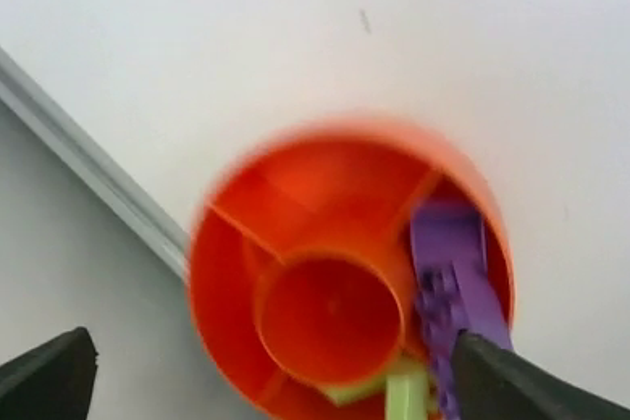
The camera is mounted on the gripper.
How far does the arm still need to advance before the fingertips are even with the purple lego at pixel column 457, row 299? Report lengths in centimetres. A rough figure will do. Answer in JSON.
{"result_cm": 8}
